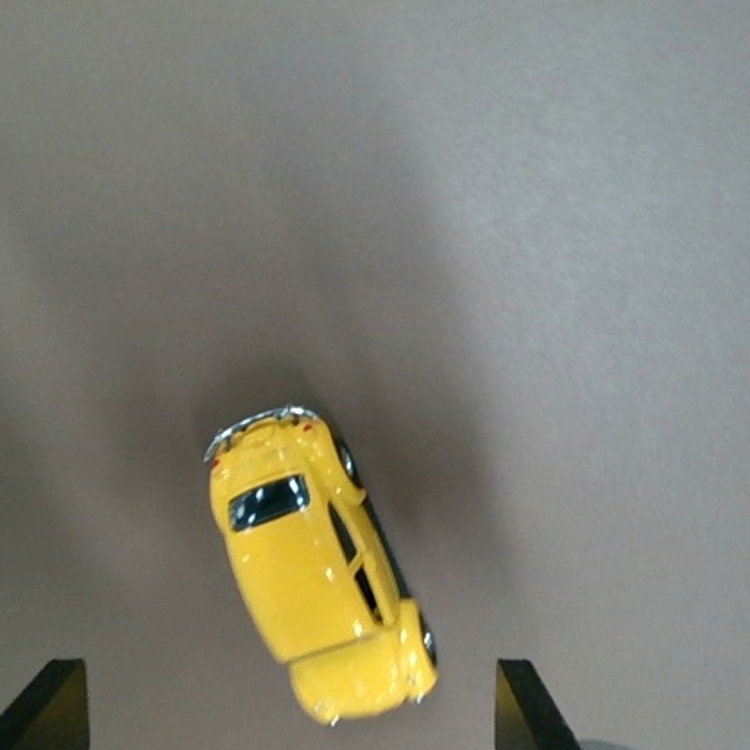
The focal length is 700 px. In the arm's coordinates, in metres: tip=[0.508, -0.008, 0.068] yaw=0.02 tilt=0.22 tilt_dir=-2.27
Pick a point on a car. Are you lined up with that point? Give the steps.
Car: pixel (310, 568)
Going straight down, the gripper lands at: (322, 585)
Gap right in the image ≈ -0.004 m
Gap up in the image ≈ 0.004 m
Image right, in the arm's axes = (cos(yaw), sin(yaw)) = (cos(0.02), sin(0.02)) = (1.000, 0.020)
Image up, in the arm's axes = (-sin(yaw), cos(yaw)) = (-0.020, 1.000)
Move = gap right · image right + gap up · image up = -0.004 · (1.000, 0.020) + 0.004 · (-0.020, 1.000) = (-0.004, 0.004) m
Goal = tip + move = (0.508, -0.008) + (-0.004, 0.004) = (0.504, -0.004) m
Distance to move = √((-0.004)² + 0.004²) = 0.006 m
Lined up (within 0.02 m)? 0.006 < 0.02, so yes
